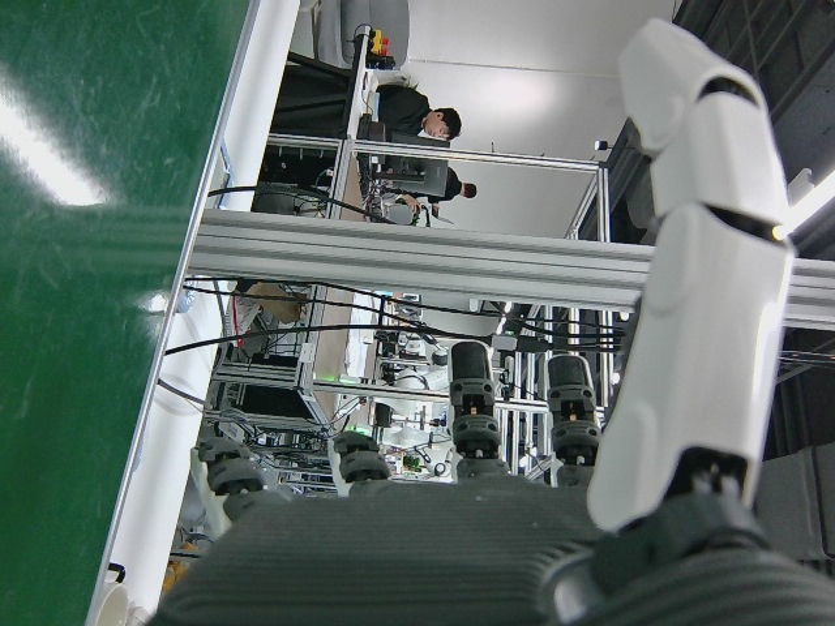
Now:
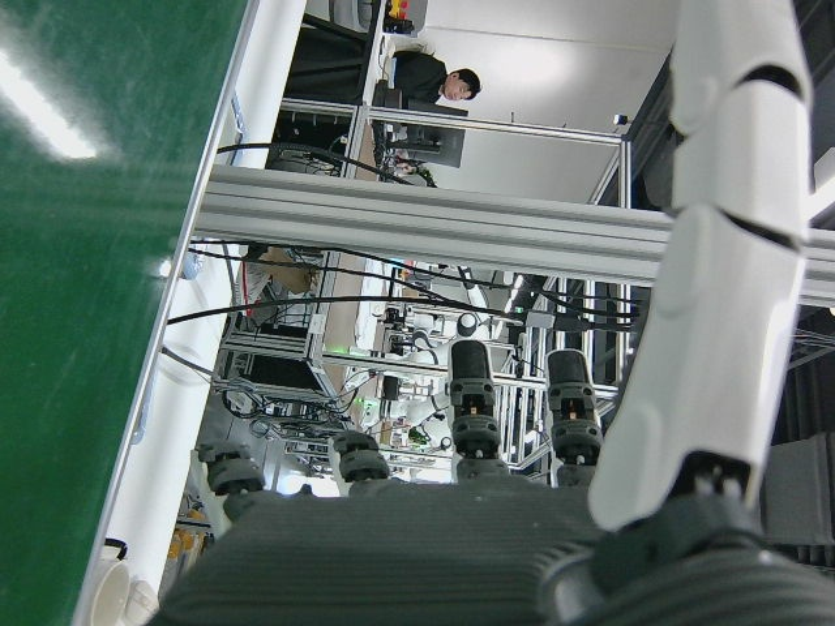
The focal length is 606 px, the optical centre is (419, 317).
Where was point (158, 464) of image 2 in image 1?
[152, 493]
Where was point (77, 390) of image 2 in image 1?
[91, 412]
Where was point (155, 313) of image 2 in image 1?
[154, 346]
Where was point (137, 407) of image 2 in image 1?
[140, 428]
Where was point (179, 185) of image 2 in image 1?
[172, 228]
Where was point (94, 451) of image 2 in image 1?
[104, 466]
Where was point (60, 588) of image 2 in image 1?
[75, 586]
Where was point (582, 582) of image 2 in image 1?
on the gripper
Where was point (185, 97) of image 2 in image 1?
[180, 157]
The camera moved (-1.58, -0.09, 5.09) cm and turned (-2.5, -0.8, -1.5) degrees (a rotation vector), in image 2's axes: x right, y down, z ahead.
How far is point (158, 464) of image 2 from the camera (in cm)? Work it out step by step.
Match in image 1: (152, 493)
Lens distortion: small
With the camera's turn undone = (152, 493) rotated by (2.5, 0.8, 1.5) degrees = (161, 457)
Disparity in y = 457 - 464 = -7 px, too small to triangulate
Depth by eye ~ 100.7 cm
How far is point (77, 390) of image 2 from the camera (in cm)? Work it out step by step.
Match in image 1: (91, 412)
Lens distortion: small
With the camera's turn undone = (91, 412) rotated by (2.5, 0.8, 1.5) degrees = (102, 376)
Disparity in x = 102 - 77 = 25 px
Pixels from centre = 102 - 419 = -317 px
Depth = (focal length * move right - pixels from centre * move ahead) / disparity = (606 * (-1.58) - (-317) * 5.09) / 25 = (-957.48 - (-1613.53)) / 25 = 656.05 / 25 = 26.2 cm
